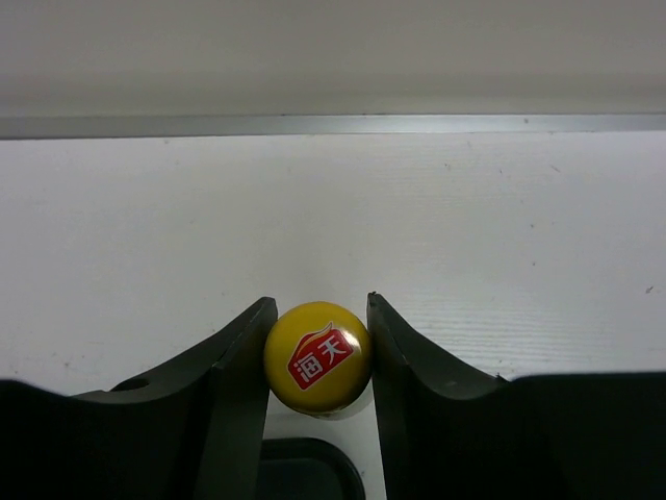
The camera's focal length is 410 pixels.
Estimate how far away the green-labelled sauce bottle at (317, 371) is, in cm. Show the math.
True size ≈ 3.2 cm
Edge pixels: (317, 302), (317, 414)
Size in pixels = 414 - 302 = 112 px
Distance = focal length * true size / size in pixels = 410 * 3.2 / 112 = 11.7 cm
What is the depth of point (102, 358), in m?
0.31
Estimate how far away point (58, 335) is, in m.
0.32
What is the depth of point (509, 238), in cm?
32.6
